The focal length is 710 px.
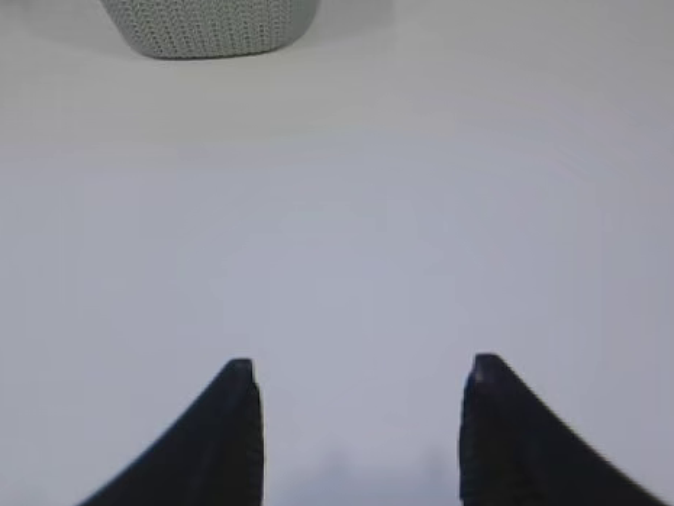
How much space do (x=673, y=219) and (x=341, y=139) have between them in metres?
0.206

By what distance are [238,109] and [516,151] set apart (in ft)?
0.603

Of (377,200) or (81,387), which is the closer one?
(81,387)

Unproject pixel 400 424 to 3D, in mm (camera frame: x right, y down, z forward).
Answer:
(31, 82, 344)

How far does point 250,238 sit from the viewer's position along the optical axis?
41.0cm

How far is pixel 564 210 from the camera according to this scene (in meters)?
0.416

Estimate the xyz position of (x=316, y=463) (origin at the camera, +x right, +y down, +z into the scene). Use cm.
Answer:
(-0.9, 9.7, 33.5)

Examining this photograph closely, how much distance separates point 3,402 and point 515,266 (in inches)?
10.68

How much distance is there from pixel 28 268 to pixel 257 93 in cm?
18.2

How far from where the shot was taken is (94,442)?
0.344 meters

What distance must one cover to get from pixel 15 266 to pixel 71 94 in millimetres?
138

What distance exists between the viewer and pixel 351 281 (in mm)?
391

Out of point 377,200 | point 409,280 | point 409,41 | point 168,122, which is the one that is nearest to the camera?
point 409,280

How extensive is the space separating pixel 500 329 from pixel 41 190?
281 mm

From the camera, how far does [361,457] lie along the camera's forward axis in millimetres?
336

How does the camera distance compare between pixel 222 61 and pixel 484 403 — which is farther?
pixel 222 61

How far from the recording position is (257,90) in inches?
18.96

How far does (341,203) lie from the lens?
0.423 m

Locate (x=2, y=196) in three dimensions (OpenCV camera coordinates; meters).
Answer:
(-0.198, -0.034, 0.431)

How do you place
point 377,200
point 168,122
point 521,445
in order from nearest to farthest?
point 521,445
point 377,200
point 168,122

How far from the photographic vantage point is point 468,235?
0.407 meters

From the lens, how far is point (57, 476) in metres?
0.336

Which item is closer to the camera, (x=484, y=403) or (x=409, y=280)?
(x=484, y=403)
